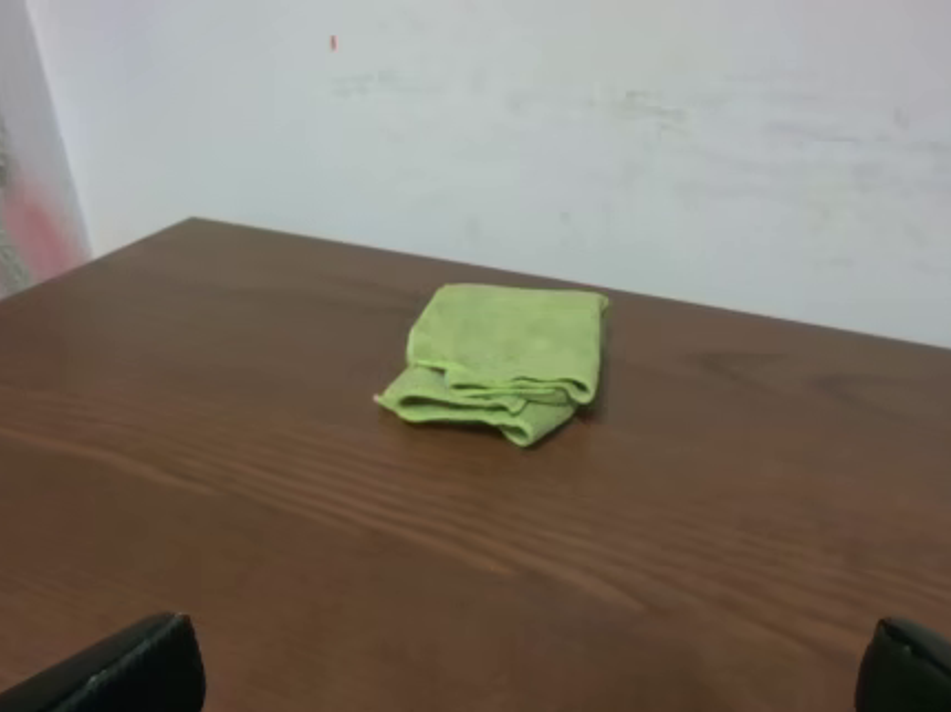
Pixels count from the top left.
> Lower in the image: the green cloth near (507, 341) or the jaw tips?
The jaw tips.
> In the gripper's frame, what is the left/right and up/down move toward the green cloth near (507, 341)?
Left by 1.2 cm; down by 9.5 cm.
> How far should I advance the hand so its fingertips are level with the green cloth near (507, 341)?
Approx. 35.2 cm.
